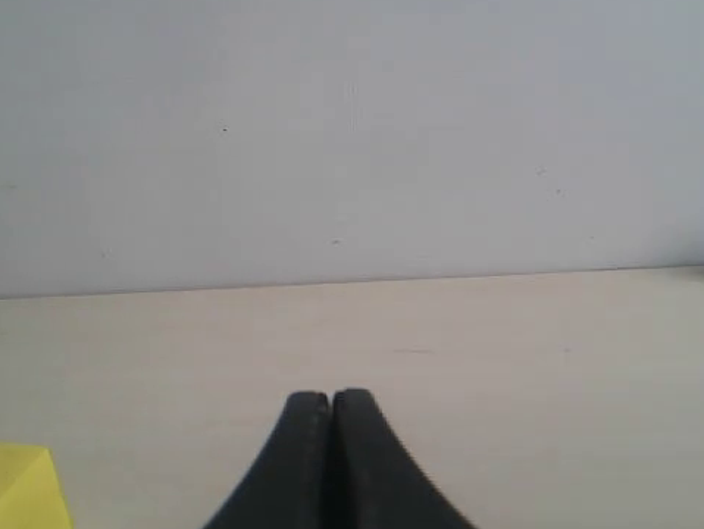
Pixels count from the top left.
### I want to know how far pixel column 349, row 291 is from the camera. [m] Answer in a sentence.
Its depth is about 0.679 meters.

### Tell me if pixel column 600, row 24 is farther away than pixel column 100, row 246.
No

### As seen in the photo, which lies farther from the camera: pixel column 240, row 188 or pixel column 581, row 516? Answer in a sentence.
I'd go with pixel column 240, row 188.

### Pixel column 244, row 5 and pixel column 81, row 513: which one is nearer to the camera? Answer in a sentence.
That's pixel column 81, row 513.

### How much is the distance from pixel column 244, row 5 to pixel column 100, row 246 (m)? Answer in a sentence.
My estimate is 0.274 meters.

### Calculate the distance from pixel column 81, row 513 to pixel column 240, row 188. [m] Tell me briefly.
Close to 0.339 meters.

